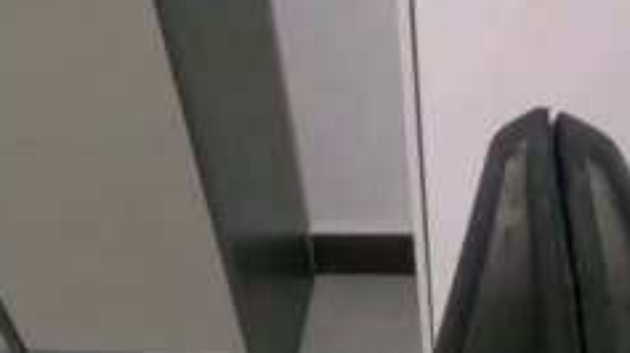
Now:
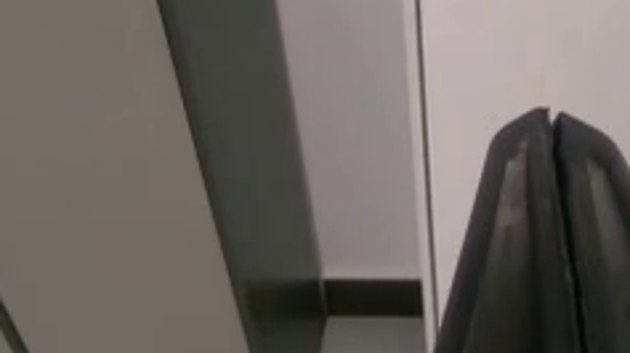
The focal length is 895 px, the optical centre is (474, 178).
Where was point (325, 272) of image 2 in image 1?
[313, 226]
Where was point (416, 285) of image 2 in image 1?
[407, 240]
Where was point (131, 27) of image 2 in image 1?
out of view
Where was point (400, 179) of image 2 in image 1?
[390, 125]
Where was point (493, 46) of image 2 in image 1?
out of view
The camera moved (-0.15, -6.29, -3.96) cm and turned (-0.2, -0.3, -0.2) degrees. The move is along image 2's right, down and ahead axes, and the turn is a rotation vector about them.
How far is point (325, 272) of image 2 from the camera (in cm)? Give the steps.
Same point in image 1: (313, 226)
Lens distortion: small
Without the rotation = (313, 226) rotated by (0.2, 0.3, 0.2) degrees = (318, 222)
Disparity in y = 222 − 272 = -50 px
Pixels from centre = 222 − 178 = 44 px
Depth = (focal length × move down − pixels from centre × move ahead) ÷ disparity = (895 × (-6.29) − 44 × (-3.96)) ÷ (-50) = (-5629.55 − (-174.24)) ÷ (-50) = -5455.31 ÷ (-50) = 109.1 cm
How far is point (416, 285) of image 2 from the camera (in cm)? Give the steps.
Same point in image 1: (407, 240)
Lens distortion: small
Without the rotation = (407, 240) rotated by (0.2, 0.3, 0.2) degrees = (412, 237)
Disparity in y = 237 − 285 = -48 px
Pixels from centre = 237 − 178 = 59 px
Depth = (focal length × move down − pixels from centre × move ahead) ÷ disparity = (895 × (-6.29) − 59 × (-3.96)) ÷ (-48) = (-5629.55 − (-233.64)) ÷ (-48) = -5395.91 ÷ (-48) = 112.4 cm
